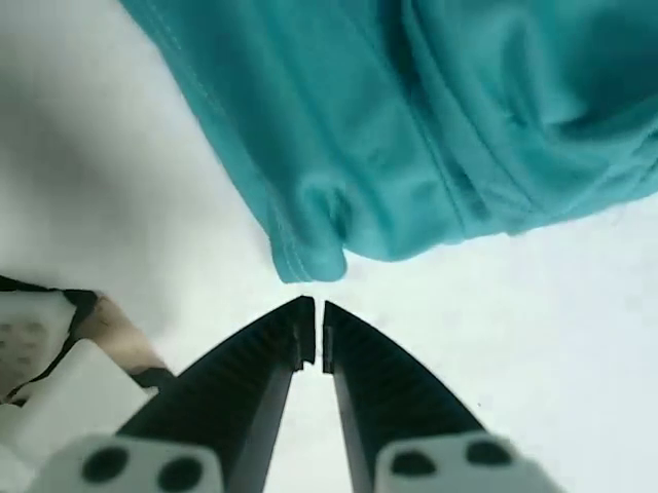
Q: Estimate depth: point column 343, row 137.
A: Roughly 134 millimetres
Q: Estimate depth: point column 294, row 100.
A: Roughly 131 millimetres
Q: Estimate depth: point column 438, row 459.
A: Roughly 74 millimetres
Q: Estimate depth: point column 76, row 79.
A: Roughly 143 millimetres
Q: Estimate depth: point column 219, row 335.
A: Roughly 182 millimetres
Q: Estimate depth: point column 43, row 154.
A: Roughly 153 millimetres
